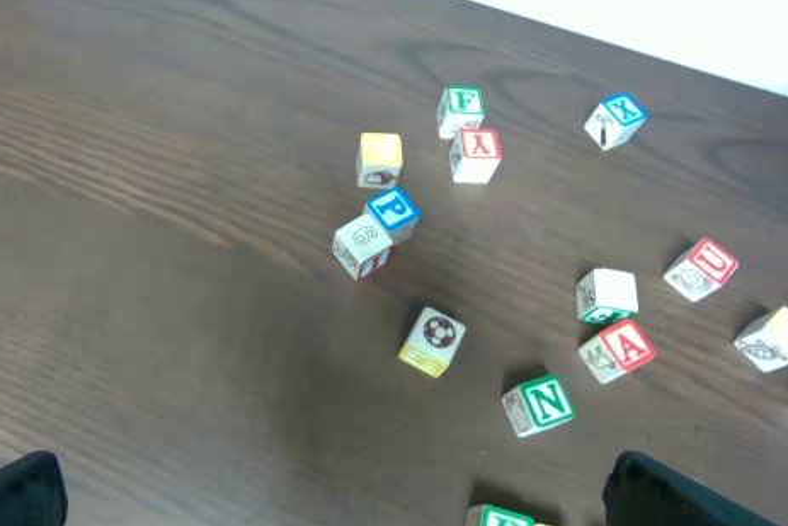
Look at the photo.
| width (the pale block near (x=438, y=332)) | 3 cm |
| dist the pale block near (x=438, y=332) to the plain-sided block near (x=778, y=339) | 24 cm |
